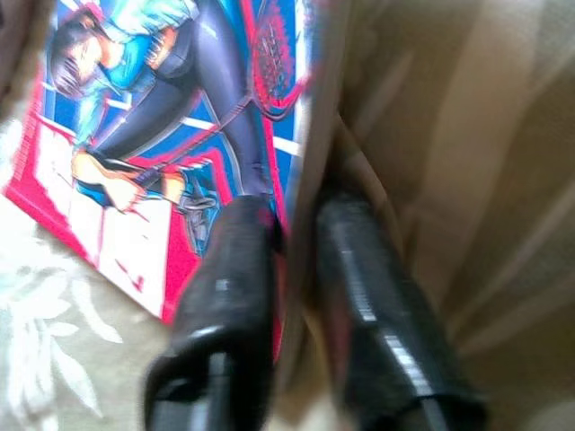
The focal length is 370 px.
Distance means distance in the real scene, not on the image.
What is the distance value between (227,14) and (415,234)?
3.30 inches

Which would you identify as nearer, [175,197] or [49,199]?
[175,197]

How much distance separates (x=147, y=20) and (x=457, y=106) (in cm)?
12.2

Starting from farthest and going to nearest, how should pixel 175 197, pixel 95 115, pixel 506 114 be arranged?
pixel 95 115, pixel 175 197, pixel 506 114

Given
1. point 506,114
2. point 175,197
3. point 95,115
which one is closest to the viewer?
point 506,114

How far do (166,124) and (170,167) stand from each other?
0.02m

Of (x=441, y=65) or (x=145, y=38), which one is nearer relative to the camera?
(x=441, y=65)

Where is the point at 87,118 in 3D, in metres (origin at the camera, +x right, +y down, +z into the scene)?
(-0.096, -0.046, 0.177)

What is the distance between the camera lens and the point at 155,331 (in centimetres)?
14.1

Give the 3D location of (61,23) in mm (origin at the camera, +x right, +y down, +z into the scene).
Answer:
(-118, -100, 192)

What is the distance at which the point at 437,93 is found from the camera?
0.279 feet

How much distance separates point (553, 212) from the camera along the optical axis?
0.08 meters

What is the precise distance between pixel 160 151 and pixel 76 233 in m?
0.07

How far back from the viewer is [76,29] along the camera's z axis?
0.596 feet

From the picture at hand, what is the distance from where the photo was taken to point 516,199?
79 millimetres

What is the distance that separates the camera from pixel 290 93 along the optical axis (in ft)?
0.30

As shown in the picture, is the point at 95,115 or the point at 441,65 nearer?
the point at 441,65

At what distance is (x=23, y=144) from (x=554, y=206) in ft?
0.79

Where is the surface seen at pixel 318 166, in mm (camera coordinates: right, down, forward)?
(8, -11, 86)

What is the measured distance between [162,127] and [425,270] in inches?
4.33

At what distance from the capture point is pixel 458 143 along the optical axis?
0.08 meters

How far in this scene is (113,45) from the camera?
0.16 meters

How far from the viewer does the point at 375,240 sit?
0.228 ft
